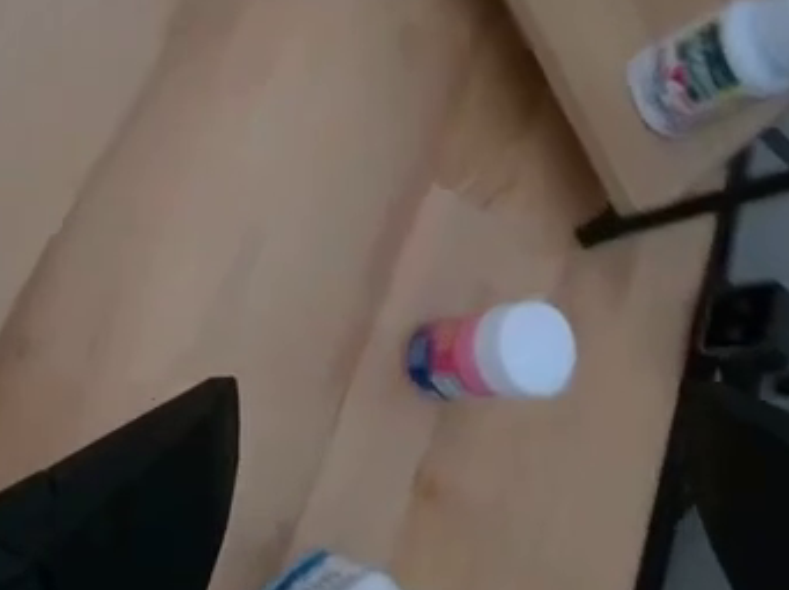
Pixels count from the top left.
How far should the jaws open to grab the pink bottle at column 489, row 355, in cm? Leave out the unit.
3.6
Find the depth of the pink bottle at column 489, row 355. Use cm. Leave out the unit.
29.8
